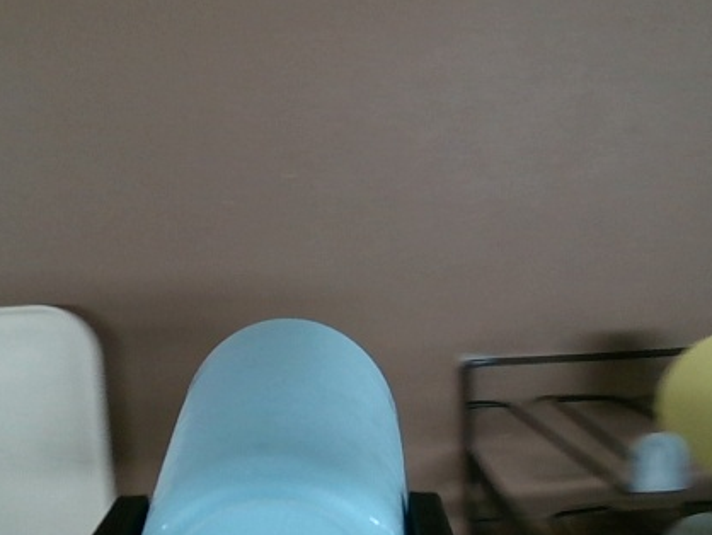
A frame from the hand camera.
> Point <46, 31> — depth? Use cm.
38.2 cm
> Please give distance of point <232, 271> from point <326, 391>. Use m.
0.245 m
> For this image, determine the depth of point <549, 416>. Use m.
0.434 m
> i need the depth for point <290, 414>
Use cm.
15.7 cm
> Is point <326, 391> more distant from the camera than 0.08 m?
yes
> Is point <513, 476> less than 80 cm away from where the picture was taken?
yes
